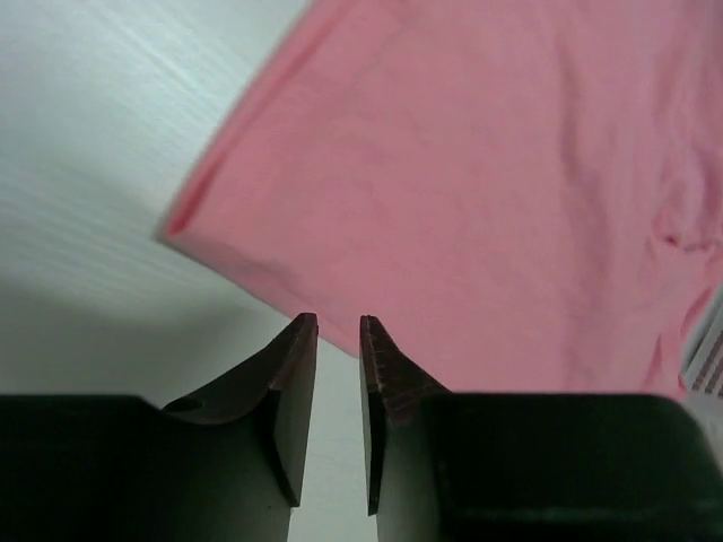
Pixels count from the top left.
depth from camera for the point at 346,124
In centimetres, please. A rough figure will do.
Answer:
18
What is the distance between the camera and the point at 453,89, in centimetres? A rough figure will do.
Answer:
22
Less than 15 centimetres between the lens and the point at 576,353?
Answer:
No.
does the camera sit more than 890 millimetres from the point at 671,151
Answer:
No.
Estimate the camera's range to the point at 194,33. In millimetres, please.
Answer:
143
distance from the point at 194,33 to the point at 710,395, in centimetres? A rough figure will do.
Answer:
66
